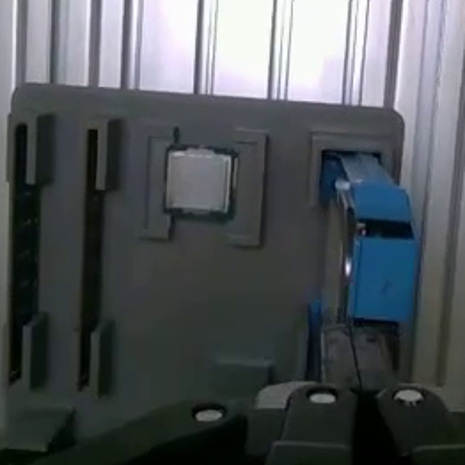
1. Imagine showing someone this image flipped left-to-right; which object would they see farther left, the small square silver chip near (199, 181) or the blue strip?
the blue strip
2. Compared with the spot now at the image centre, does the blue strip slip out of the picture later or earlier when the camera turns right?
later
3. Someone ordered these by distance from the lens, farthest first: the small square silver chip near (199, 181), then the blue strip. Is that correct or wrong?
correct
